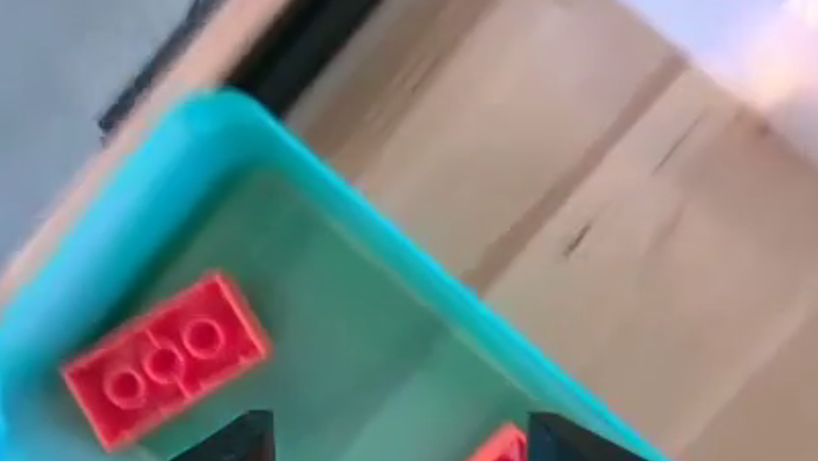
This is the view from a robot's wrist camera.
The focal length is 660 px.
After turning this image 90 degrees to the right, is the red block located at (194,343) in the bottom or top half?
Top
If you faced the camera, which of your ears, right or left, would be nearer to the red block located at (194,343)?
Right
